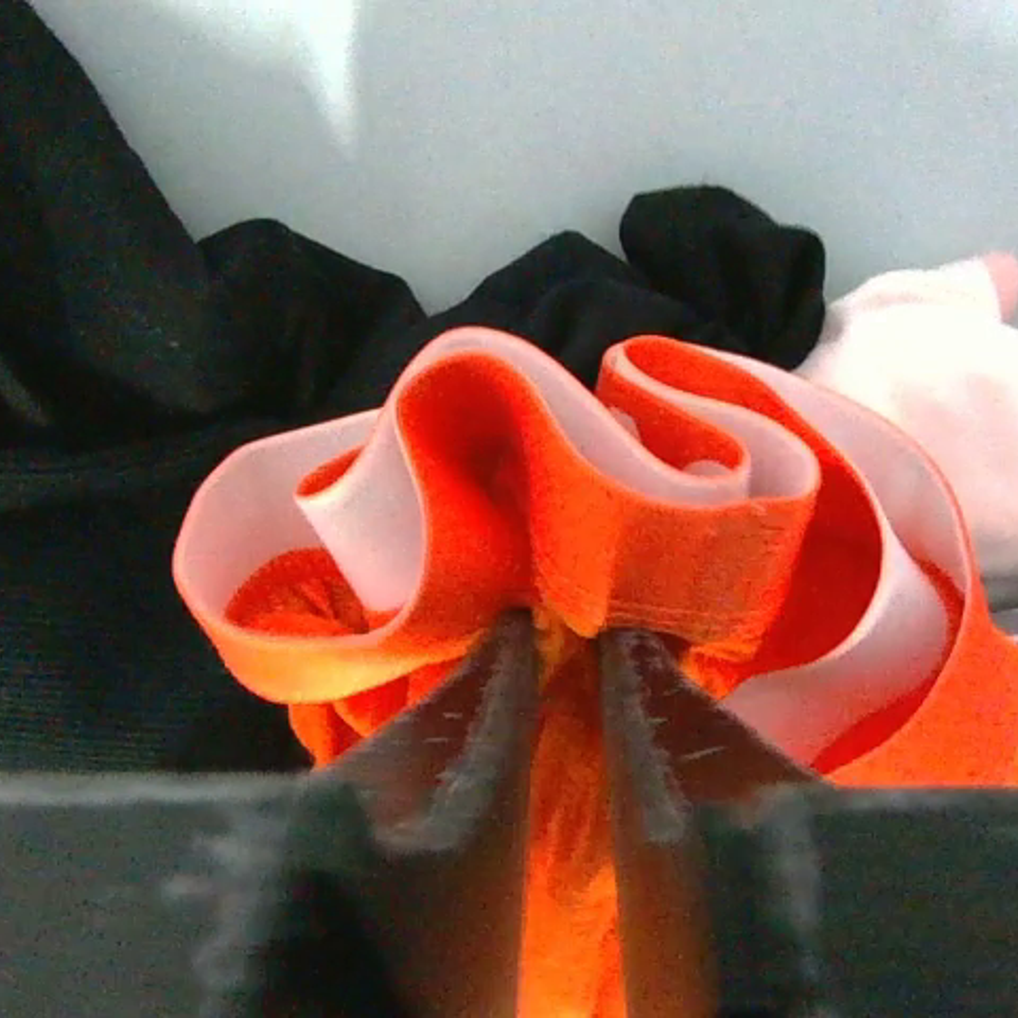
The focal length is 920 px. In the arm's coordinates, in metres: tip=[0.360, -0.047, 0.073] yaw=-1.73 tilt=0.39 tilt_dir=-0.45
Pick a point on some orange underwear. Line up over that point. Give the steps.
Orange underwear: pixel (599, 510)
Going straight down, the gripper lands at: (537, 456)
Gap right in the picture ≈ 0.000 m
Gap up in the picture ≈ 0.036 m (measured parallel to the ground, though from here the point appears below the landing spot)
Picture right, in the arm's axes = (cos(yaw), sin(yaw)) = (cos(-1.73), sin(-1.73)) = (-0.159, -0.987)
Picture up, in the arm's axes = (-sin(yaw), cos(yaw)) = (0.987, -0.159)
Move = gap right × picture right + gap up × picture up = 0.000 × (-0.159, -0.987) + 0.036 × (0.987, -0.159) = (0.036, -0.006) m
Goal = tip + move = (0.360, -0.047) + (0.036, -0.006) = (0.396, -0.053) m
Distance to move = √(0.036² + (-0.006)²) = 0.036 m
Already lined up (within 0.02 m)? 0.036 ≥ 0.02, so no
